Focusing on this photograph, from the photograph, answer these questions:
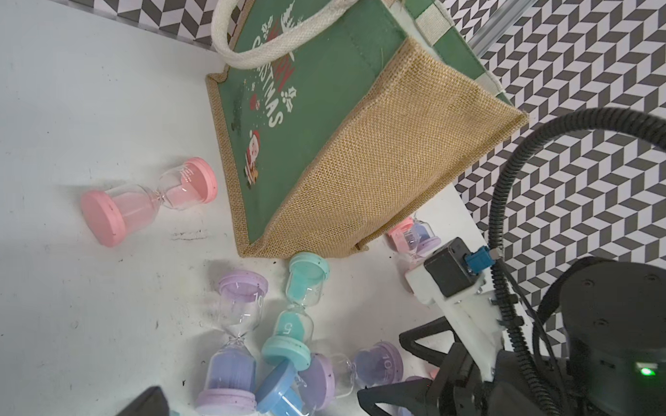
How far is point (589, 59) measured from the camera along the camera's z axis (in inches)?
25.01

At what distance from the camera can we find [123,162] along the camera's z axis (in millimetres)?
287

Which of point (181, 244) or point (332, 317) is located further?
point (332, 317)

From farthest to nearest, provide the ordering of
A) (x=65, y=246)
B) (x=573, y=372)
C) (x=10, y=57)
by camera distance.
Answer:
(x=10, y=57) → (x=65, y=246) → (x=573, y=372)

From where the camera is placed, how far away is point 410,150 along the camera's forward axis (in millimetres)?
272

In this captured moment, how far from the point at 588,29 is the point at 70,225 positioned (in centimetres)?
83.9

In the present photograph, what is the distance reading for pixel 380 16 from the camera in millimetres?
206

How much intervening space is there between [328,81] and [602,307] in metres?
0.203

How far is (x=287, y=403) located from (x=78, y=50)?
1.252 feet

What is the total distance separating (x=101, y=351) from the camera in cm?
21.5

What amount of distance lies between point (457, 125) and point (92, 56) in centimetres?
36.7

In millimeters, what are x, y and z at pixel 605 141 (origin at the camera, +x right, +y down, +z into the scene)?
(482, -114, 629)

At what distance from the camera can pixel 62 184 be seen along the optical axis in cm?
24.6

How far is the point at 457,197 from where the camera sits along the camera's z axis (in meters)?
0.730

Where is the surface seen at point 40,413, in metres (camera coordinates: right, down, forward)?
(-0.178, 0.117, 0.183)

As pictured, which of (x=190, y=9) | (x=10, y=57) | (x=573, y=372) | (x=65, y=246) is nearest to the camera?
(x=573, y=372)

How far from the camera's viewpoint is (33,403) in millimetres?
183

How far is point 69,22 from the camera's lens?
12.52 inches

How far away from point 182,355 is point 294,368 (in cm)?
9.0

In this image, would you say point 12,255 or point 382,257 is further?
point 382,257

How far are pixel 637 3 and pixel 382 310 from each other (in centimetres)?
64.8

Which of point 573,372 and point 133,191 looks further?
point 133,191

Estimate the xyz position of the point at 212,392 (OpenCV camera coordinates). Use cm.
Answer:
(-8.6, 12.2, 22.6)
